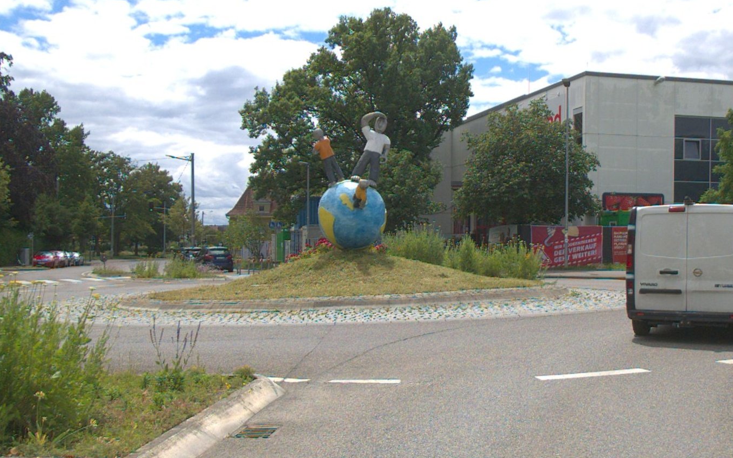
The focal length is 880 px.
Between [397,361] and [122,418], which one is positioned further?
[397,361]

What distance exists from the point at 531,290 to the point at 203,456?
14366 mm

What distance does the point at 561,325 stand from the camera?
14.5 metres

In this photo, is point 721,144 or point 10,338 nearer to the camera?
point 10,338

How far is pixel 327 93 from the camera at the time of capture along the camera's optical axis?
190ft

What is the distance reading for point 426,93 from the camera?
5993 centimetres

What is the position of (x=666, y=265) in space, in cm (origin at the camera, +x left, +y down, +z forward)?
(-429, 49, 1228)

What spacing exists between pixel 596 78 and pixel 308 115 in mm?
25284

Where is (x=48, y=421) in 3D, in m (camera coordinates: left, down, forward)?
(2.32, 1.34, 6.55)

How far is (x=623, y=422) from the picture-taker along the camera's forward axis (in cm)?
718

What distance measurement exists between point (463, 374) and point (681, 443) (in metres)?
3.59

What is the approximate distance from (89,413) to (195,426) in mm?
852

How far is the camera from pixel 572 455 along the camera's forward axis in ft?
20.3

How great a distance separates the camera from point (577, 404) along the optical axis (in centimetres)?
810

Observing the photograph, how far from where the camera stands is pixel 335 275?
21.1 meters

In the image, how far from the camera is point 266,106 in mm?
58678

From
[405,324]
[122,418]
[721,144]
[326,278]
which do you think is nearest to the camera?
[122,418]

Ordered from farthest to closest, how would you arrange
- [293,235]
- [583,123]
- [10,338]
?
[293,235] → [583,123] → [10,338]

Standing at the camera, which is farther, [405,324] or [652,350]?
[405,324]

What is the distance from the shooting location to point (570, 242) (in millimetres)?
40860

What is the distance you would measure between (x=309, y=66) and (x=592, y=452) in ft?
196

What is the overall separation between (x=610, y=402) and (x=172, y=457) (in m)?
4.13

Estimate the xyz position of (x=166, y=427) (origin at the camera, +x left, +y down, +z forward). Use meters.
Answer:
(1.53, 1.45, 6.78)
